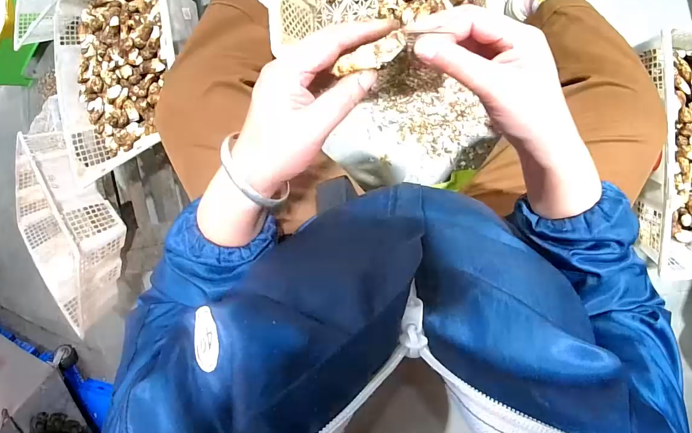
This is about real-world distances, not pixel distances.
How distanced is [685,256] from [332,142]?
2.717ft

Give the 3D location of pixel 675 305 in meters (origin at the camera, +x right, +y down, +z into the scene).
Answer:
(0.983, 0.259, 0.769)

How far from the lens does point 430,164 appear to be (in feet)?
2.737

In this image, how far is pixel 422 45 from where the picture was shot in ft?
0.763

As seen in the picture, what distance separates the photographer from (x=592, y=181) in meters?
0.241

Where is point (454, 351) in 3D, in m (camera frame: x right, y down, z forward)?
(0.043, 0.055, 0.139)

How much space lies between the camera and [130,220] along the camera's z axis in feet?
2.688

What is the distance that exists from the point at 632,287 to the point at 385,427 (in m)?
0.259

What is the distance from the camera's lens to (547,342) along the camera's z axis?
0.476ft

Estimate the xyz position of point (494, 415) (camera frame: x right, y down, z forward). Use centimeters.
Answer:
(4.4, 6.2, 9.7)

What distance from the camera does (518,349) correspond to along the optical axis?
140mm

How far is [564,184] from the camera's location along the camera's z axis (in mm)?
239

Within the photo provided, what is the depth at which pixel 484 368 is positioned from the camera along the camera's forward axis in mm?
128

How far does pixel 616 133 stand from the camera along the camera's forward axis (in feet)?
1.155
